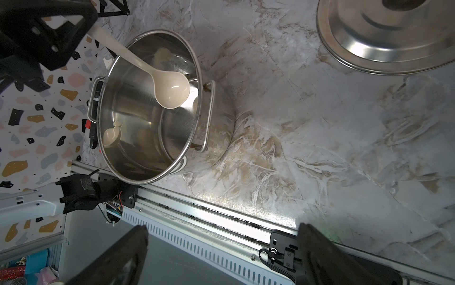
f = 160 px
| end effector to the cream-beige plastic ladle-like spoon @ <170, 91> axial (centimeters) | 26.8 |
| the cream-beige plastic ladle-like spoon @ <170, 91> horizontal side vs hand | left |
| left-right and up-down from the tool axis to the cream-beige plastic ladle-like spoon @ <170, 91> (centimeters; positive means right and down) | [-11.3, -2.9] |
